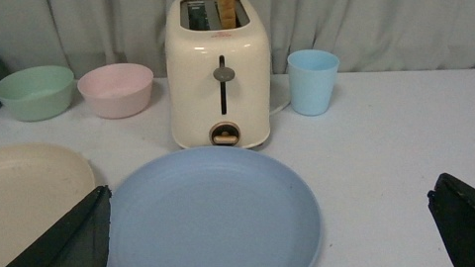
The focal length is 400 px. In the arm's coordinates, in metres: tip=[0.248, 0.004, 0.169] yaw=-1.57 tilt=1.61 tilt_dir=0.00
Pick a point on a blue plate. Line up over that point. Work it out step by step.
Blue plate: pixel (214, 231)
Spot straight below the gripper: below the image
Error right in the image ≈ -0.026 m
Error up in the image ≈ 0.223 m
Image right, in the arm's axes = (cos(yaw), sin(yaw)) = (cos(-1.57), sin(-1.57)) = (0.001, -1.000)
Image up, in the arm's axes = (-sin(yaw), cos(yaw)) = (1.000, 0.001)
Move = error right × image right + error up × image up = -0.026 × (0.001, -1.000) + 0.223 × (1.000, 0.001) = (0.223, 0.026) m
Goal = tip + move = (0.248, 0.004) + (0.223, 0.026) = (0.471, 0.030) m
Distance to move = √(0.223² + 0.026²) = 0.225 m
Lined up before moving (within 0.02 m)? 0.225 ≥ 0.02, so no
